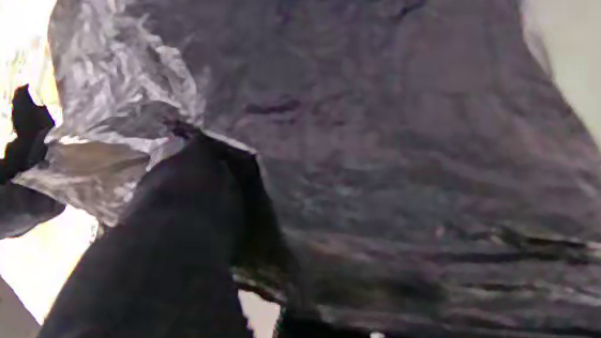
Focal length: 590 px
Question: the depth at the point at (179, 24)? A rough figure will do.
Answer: 11 centimeters

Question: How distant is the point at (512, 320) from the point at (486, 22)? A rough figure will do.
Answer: 5 centimeters

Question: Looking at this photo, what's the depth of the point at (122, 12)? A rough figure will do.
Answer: 12 centimeters

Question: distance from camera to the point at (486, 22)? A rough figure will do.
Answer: 10 centimeters

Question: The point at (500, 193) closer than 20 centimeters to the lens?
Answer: Yes

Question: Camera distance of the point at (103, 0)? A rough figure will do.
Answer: 12 centimeters

